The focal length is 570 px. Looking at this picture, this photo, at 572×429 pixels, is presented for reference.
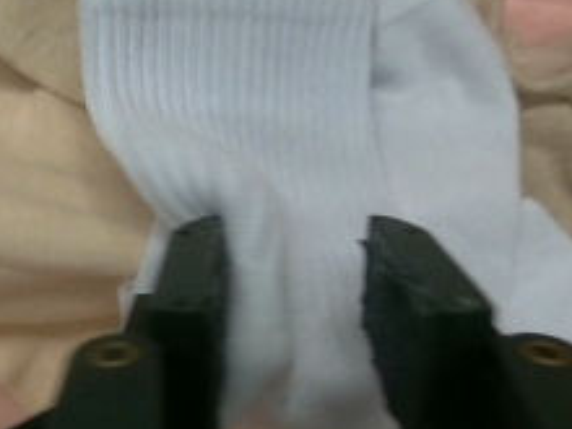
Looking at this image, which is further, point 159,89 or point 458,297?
point 159,89

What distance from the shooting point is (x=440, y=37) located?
140mm

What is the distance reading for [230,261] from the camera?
9.4cm

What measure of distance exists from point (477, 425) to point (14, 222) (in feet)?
0.284

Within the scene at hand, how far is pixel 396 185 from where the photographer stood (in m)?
0.118

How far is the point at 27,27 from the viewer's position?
14.5 centimetres

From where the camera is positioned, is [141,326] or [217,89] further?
[217,89]

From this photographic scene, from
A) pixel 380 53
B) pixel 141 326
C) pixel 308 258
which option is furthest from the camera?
pixel 380 53

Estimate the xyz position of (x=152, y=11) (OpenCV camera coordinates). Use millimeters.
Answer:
(-28, -42, 116)

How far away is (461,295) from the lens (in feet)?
0.250

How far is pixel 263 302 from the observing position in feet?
0.300

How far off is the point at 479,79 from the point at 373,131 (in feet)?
0.098

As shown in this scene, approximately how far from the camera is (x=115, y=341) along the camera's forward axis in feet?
0.230

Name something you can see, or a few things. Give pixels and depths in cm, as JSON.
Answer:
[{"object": "white sock", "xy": [274, 118], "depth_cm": 11.9}]

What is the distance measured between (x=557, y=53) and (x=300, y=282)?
113mm

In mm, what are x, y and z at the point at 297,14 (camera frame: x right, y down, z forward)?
(2, -42, 121)

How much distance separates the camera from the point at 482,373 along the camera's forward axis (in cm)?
7.4

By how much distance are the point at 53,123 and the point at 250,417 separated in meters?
0.091
